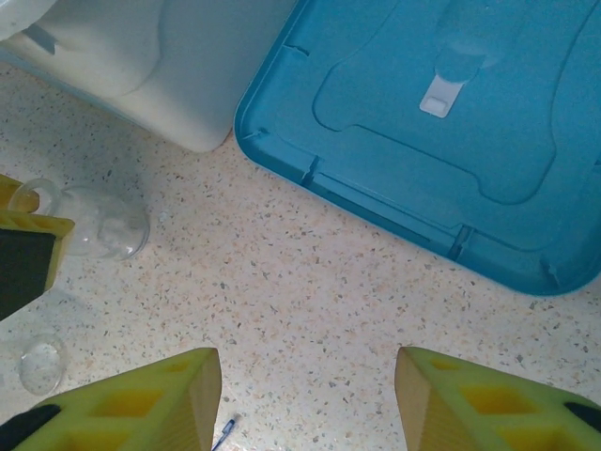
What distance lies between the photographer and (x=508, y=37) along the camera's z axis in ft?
0.79

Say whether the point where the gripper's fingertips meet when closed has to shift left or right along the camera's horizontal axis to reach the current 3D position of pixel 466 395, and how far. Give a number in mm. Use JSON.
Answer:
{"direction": "right", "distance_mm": 30}

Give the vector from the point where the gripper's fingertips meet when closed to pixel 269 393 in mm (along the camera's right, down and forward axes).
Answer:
(-22, 71, 142)

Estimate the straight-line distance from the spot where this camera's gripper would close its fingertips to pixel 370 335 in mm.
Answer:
146

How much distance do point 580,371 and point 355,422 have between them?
13.0 cm

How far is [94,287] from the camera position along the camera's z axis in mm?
276

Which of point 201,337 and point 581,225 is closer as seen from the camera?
point 581,225

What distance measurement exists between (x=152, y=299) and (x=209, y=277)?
0.05m

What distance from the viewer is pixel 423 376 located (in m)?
0.07

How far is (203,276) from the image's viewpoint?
0.26m

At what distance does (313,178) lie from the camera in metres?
0.25

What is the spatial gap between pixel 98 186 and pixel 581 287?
1.111 ft

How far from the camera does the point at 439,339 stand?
0.22m

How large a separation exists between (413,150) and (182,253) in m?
0.18

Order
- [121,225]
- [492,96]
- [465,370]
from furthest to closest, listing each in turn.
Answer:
[121,225] > [492,96] > [465,370]

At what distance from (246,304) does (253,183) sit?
0.09 metres

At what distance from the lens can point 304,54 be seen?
0.27 m

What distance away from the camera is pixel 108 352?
0.26m

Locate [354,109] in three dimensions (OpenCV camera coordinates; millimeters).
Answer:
(36, -83, 255)

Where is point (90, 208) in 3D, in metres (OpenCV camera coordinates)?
(-0.133, -0.013, 0.229)

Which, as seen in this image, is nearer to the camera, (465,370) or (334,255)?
(465,370)

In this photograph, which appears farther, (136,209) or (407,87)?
(136,209)

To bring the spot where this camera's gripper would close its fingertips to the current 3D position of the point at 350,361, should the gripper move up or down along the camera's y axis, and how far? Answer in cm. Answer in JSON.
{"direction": "down", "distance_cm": 4.8}

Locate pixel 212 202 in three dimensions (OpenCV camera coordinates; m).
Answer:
(-0.065, -0.020, 0.269)

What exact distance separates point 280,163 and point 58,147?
7.87 inches

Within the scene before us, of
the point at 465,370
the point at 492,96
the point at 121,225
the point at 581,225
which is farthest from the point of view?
the point at 121,225

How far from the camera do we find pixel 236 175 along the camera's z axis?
0.27 m
